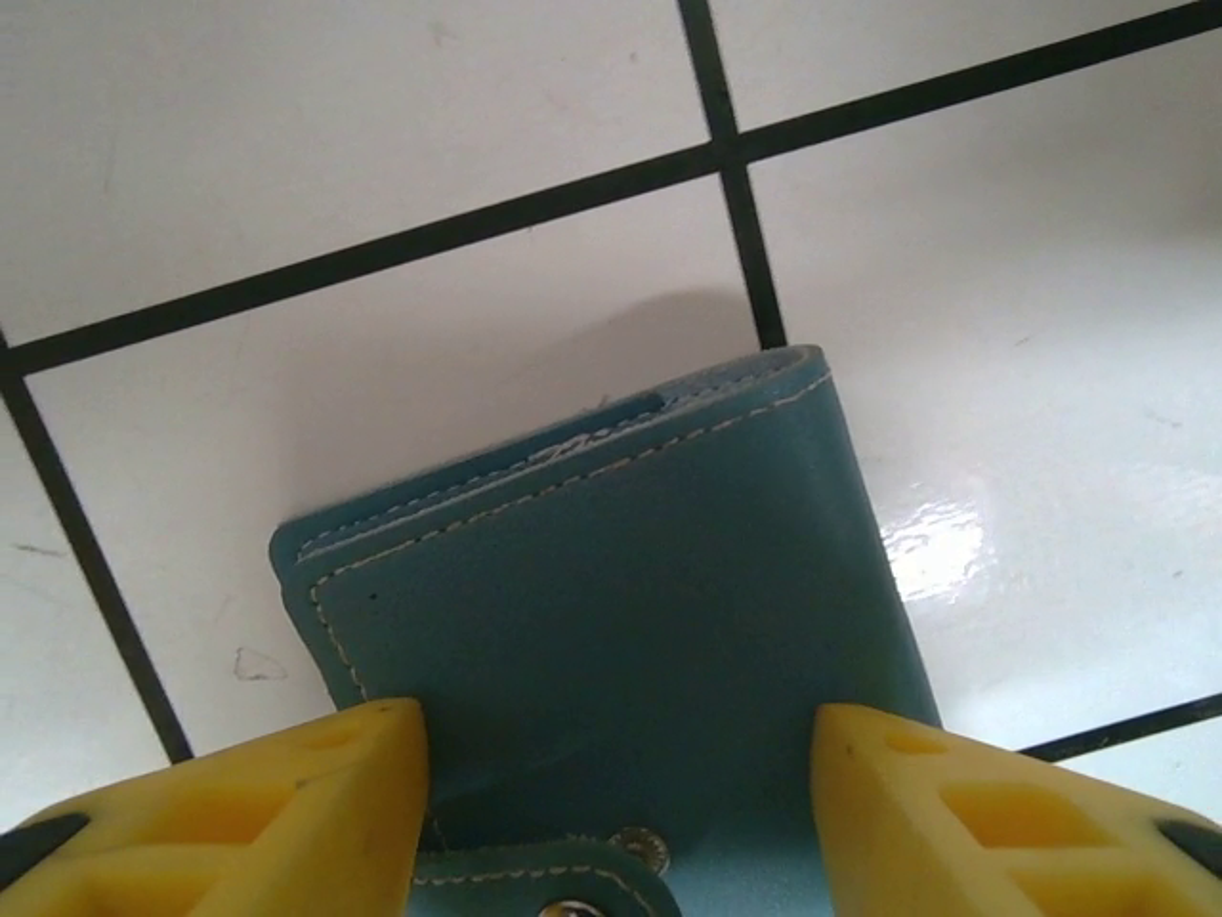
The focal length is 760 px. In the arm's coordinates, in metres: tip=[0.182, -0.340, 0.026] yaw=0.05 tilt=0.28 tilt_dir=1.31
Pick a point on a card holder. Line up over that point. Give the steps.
Card holder: pixel (611, 593)
Going straight down, the gripper lands at: (618, 738)
Offset right in the picture ≈ -0.001 m
Offset up in the picture ≈ 0.019 m
Picture right, in the arm's axes = (cos(yaw), sin(yaw)) = (cos(0.05), sin(0.05)) = (0.999, 0.050)
Picture up, in the arm's axes = (-sin(yaw), cos(yaw)) = (-0.050, 0.999)
Move = offset right × picture right + offset up × picture up = -0.001 × (0.999, 0.050) + 0.019 × (-0.050, 0.999) = (-0.002, 0.019) m
Target = tip + move = (0.182, -0.340) + (-0.002, 0.019) = (0.180, -0.321) m
Length of the move = √((-0.002)² + 0.019²) = 0.019 m
Lined up before the move (within 0.02 m)? 0.019 < 0.02, so yes
